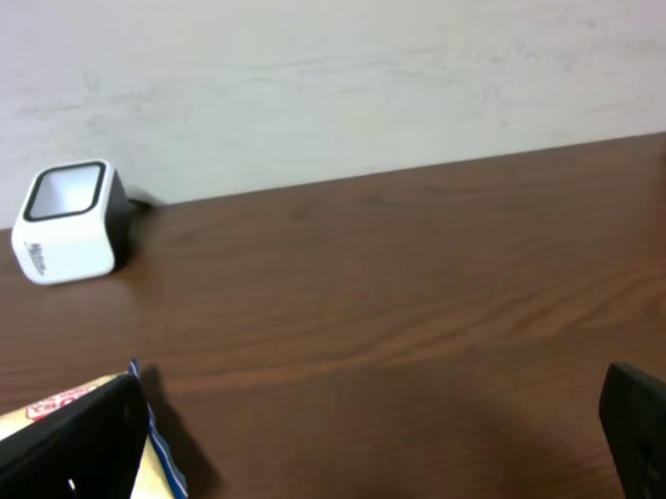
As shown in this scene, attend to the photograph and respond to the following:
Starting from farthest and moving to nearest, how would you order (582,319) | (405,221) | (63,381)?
(405,221) → (63,381) → (582,319)

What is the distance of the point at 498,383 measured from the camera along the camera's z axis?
288mm

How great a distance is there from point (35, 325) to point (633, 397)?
47.1 centimetres

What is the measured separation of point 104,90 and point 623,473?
0.603 m

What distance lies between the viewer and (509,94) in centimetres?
57.2

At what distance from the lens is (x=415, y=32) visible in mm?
528

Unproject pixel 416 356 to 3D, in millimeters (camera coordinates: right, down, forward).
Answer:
(61, 77, 320)

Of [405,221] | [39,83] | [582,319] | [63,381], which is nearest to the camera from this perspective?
[582,319]

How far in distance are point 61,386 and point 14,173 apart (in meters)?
0.358

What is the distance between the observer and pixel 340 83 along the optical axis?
1.813 ft

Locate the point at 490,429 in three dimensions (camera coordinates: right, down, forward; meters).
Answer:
(0.094, 0.107, 0.261)

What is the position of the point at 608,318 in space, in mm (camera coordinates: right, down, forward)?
(207, 52, 322)

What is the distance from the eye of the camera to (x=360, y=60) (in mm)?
540

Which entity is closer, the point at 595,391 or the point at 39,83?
the point at 595,391

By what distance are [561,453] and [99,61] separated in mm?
582

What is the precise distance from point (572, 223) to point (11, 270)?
1.967 ft

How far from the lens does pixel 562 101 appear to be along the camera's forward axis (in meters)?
0.581

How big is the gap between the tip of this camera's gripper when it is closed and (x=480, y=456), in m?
0.190

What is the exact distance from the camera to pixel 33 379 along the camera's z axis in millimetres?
360

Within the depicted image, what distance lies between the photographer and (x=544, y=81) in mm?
566

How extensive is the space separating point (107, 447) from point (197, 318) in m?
0.320

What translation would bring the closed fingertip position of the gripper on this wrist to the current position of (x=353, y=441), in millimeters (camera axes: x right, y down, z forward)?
(6, 81, 175)

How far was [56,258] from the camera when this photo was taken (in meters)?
0.458

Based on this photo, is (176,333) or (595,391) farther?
(176,333)

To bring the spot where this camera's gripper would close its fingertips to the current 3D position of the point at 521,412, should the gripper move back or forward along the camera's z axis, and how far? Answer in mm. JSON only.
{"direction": "forward", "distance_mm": 173}

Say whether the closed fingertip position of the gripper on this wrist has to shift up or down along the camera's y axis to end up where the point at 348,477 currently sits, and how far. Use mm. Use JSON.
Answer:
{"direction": "down", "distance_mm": 93}
